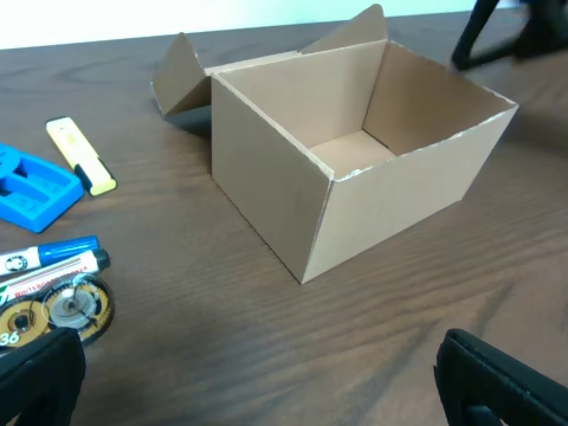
Question: Pick the farther one: the surface at (540,142) or the surface at (192,19).
Answer: the surface at (192,19)

Question: Pick the farther one: the surface at (72,110) or the surface at (121,401).
Answer: the surface at (72,110)

Question: Pick the farther one: the surface at (406,233) or the surface at (19,38).
Answer: the surface at (19,38)

Question: The surface at (47,86) closer than 100 cm to the lens? Write 1 for yes and 0 for no.
Answer: 1

Question: Not the pixel distance, the real one: how far is the surface at (121,401) from the surface at (406,233)? Roughly is fine.
Answer: approximately 24 cm

